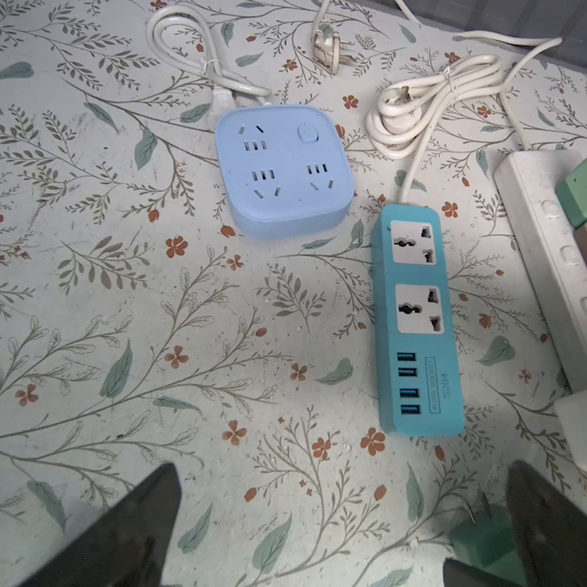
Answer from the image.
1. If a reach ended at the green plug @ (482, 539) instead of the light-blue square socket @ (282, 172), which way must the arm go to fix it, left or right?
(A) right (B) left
B
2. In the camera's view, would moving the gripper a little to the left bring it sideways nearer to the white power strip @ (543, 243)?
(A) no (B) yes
A
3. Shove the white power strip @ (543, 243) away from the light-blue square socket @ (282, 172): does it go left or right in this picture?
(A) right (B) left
A
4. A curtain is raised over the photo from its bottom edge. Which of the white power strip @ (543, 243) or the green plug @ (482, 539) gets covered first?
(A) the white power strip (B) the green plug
B
